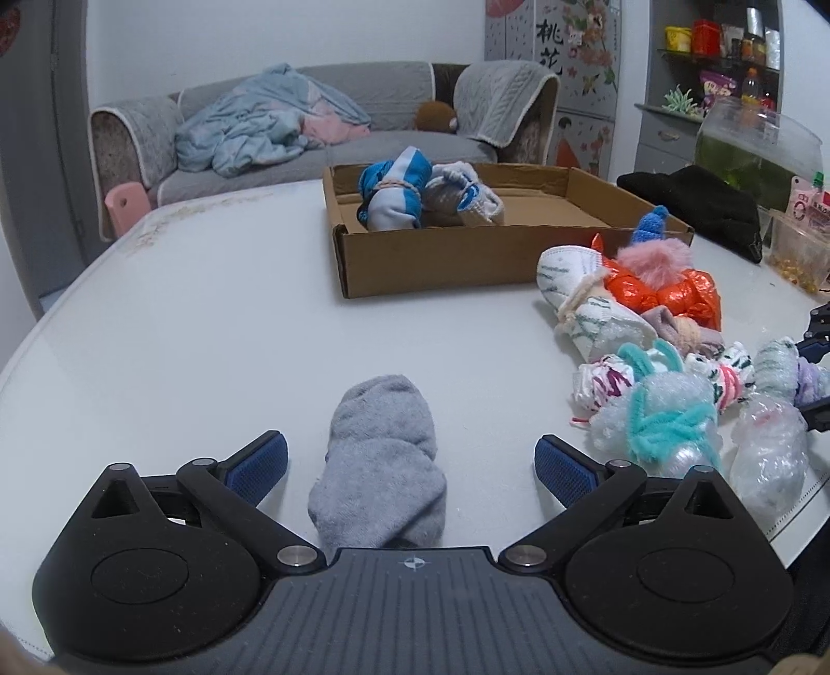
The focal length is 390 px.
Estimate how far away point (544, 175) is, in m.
0.454
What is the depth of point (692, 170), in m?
0.455
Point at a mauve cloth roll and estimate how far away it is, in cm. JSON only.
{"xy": [378, 493], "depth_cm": 10.7}
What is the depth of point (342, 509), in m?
0.105
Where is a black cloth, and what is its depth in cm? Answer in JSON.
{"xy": [719, 212], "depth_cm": 40.7}
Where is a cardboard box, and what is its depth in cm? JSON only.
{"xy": [551, 204], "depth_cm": 44.3}
